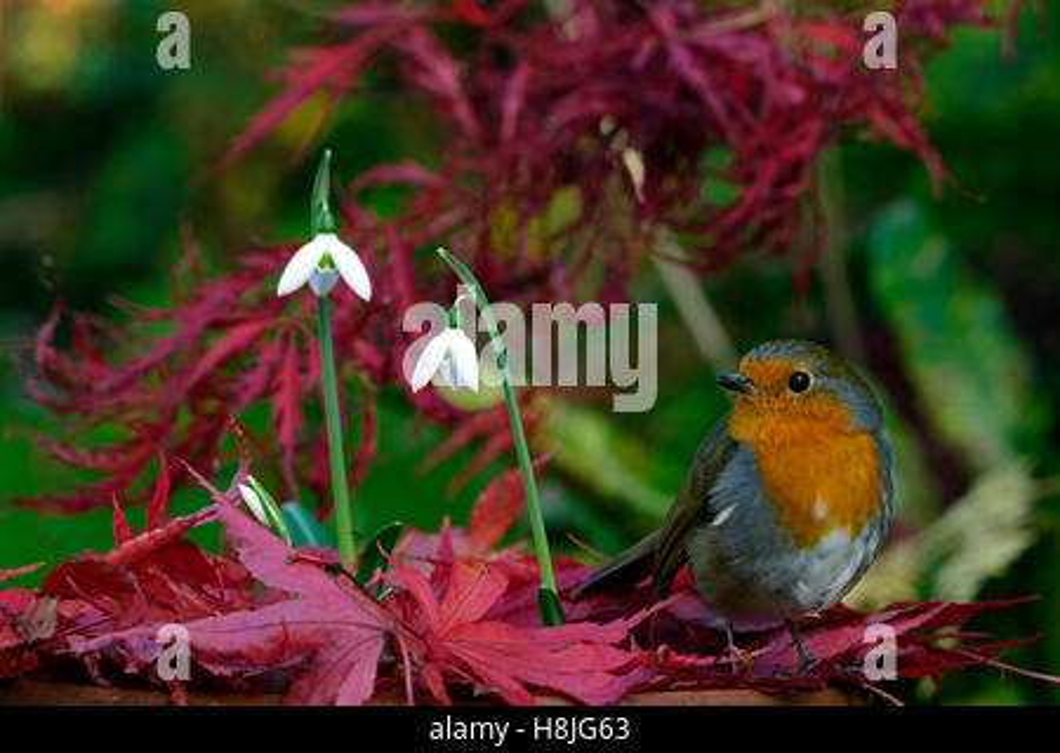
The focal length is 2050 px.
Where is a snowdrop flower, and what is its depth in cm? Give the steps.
Pixel: (326, 269)
Endpoints: (283, 269), (366, 271)
Apparent size = √((366 − 283)² + (271 − 269)²) = 83 px
Real size ≈ 2.9 cm
Depth = focal length × real size ÷ apparent size = 2050 × 2.9 ÷ 83 = 71.6 cm
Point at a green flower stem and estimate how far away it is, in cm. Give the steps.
Pixel: (524, 452)
Endpoints: (444, 250), (561, 622)
Apparent size = √((561 − 444)² + (622 − 250)²) = 390 px
Real size ≈ 13.9 cm
Depth = focal length × real size ÷ apparent size = 2050 × 13.9 ÷ 390 = 73.1 cm
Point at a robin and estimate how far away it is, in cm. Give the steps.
Pixel: (776, 495)
Endpoints: (707, 605), (853, 370)
Apparent size = √((853 − 707)² + (605 − 370)²) = 277 px
Real size ≈ 10.6 cm
Depth = focal length × real size ÷ apparent size = 2050 × 10.6 ÷ 277 = 78.4 cm
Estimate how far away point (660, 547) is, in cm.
80.2
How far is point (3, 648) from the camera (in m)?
0.682
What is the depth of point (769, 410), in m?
0.789
